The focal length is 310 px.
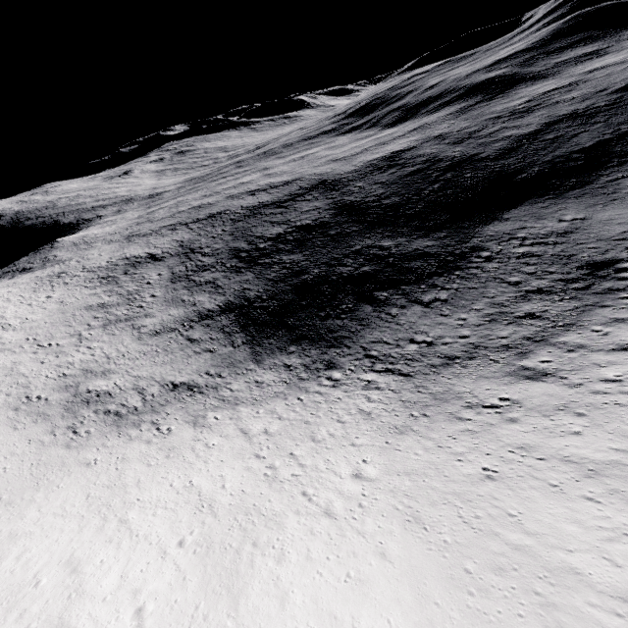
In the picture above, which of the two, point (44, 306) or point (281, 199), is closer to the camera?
point (44, 306)

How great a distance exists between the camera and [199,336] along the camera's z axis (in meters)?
42.4

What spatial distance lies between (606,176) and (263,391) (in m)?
47.2

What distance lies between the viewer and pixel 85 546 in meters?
19.1

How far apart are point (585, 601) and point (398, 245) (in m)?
40.0

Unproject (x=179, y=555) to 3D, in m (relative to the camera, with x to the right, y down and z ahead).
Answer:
(-7.35, 13.18, 17.11)

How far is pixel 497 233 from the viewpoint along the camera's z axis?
129ft

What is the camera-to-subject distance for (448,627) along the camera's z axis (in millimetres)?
11547

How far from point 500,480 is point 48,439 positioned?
122 ft

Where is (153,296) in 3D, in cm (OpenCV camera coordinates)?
(-2658, -285, 5203)

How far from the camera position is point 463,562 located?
44.8 ft

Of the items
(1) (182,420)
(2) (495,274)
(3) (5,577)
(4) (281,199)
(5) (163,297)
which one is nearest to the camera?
(3) (5,577)

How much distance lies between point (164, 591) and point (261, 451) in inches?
408

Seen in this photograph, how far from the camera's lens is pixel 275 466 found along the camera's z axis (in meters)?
22.8

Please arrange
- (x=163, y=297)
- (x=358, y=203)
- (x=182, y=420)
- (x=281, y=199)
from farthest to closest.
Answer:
(x=281, y=199) > (x=358, y=203) > (x=163, y=297) > (x=182, y=420)

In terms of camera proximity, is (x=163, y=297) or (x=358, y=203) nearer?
(x=163, y=297)

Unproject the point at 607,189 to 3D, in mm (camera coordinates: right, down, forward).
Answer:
(33197, -14021, 35469)

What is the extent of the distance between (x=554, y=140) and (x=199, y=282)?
60.7 metres

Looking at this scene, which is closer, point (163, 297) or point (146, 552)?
point (146, 552)

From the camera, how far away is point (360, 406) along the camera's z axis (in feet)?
88.1

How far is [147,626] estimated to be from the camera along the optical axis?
1364cm

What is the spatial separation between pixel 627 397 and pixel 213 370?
117ft

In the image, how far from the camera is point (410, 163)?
216 feet
